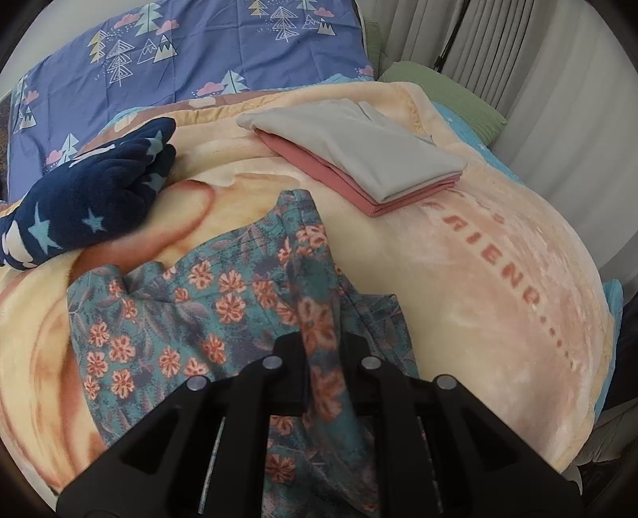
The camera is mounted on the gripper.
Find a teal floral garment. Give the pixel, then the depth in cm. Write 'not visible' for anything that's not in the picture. <207, 303>, 13.9 centimetres
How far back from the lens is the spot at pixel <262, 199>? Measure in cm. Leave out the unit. 23.7
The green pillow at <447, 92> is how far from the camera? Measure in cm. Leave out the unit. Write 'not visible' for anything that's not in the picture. 66.7
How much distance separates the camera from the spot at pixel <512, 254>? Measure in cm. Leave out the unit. 21.6
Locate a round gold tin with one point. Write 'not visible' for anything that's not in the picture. not visible
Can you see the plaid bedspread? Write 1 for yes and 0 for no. 0
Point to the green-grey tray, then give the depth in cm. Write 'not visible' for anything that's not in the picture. not visible
